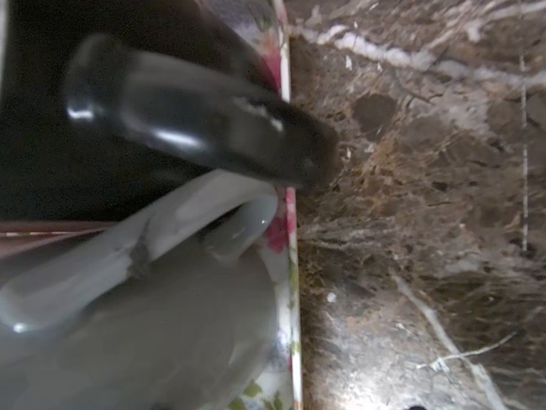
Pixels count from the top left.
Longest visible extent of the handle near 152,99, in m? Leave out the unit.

0.06

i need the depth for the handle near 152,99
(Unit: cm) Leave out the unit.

6

